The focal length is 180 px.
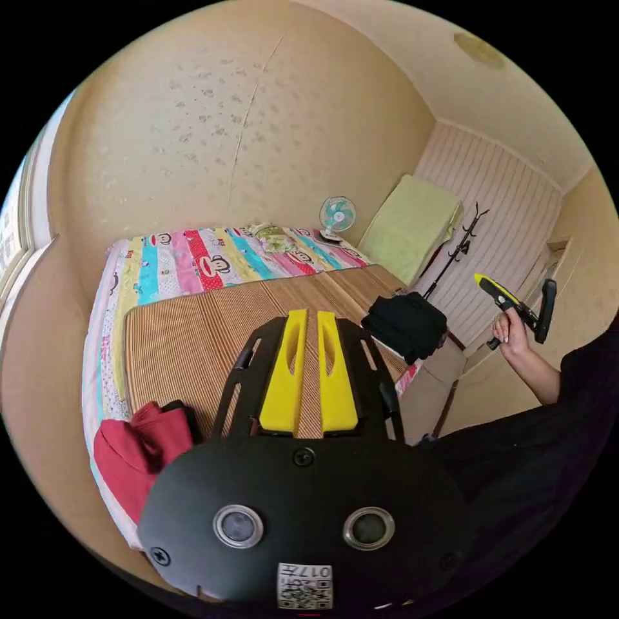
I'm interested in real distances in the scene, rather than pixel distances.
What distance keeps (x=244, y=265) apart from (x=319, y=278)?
0.458 metres

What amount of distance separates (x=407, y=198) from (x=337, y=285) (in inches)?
76.61

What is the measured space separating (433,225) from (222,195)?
232.6 cm

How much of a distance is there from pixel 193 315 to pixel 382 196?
2551mm

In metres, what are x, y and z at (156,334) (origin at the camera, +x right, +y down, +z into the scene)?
(-0.554, 0.065, 0.499)

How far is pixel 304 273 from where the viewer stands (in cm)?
112.3

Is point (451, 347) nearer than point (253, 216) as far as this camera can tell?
No

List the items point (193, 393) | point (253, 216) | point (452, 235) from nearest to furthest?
point (193, 393) < point (253, 216) < point (452, 235)

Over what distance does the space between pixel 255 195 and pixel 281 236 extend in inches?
16.29

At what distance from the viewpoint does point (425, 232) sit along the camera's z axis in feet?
6.259

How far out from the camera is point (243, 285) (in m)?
0.833

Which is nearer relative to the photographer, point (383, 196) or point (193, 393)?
point (193, 393)

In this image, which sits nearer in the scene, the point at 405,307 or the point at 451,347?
the point at 405,307

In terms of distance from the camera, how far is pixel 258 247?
1174 millimetres

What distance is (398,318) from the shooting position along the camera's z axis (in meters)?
0.825

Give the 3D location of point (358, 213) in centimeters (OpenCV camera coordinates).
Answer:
(57.3, -128.6, 202.8)

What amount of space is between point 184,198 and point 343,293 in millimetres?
1263

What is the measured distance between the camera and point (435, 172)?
1738 mm

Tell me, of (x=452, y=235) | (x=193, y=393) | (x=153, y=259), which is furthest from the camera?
(x=452, y=235)

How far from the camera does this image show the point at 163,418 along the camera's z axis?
0.898ft

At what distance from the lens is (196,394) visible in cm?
43.4

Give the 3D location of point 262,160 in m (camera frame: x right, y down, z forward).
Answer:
(-0.377, -1.144, 1.021)

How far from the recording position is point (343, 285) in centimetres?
115.9
